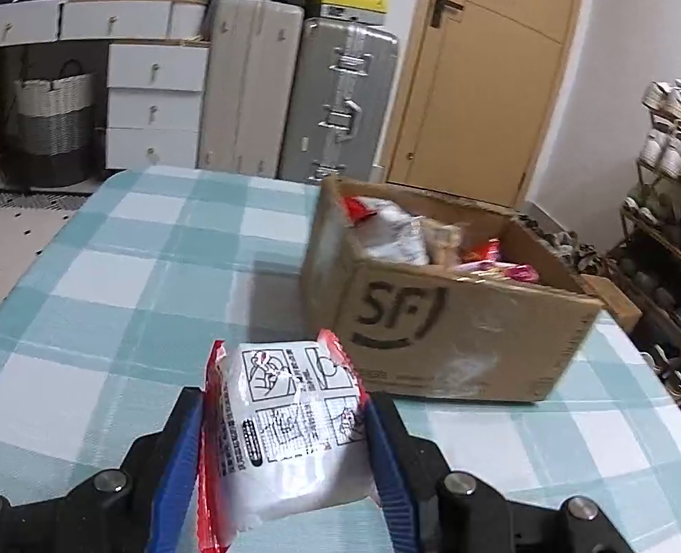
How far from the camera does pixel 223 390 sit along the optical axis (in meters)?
0.114

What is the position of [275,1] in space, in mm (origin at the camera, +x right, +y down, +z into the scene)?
(-228, -1132, 1473)

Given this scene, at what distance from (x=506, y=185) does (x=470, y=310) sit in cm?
276.6

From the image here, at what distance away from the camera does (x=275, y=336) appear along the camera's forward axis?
378 millimetres

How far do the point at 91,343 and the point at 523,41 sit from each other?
2836mm

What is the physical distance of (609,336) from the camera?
21.14 inches

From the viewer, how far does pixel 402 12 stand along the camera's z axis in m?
1.986

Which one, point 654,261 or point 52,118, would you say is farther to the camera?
point 654,261

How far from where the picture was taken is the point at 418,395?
33.5cm

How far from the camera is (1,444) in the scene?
0.201 m

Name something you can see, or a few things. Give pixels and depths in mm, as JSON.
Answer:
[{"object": "checked table", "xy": [173, 300], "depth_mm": 384}]

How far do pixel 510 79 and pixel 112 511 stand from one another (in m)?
2.880

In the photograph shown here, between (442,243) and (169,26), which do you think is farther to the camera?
(169,26)

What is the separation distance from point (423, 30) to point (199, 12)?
4.184 ft

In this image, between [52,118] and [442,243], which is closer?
[442,243]

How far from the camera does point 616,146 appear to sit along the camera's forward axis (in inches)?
85.28

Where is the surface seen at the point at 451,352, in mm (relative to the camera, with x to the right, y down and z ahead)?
(85, 57, 313)

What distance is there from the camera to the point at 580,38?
2305 millimetres
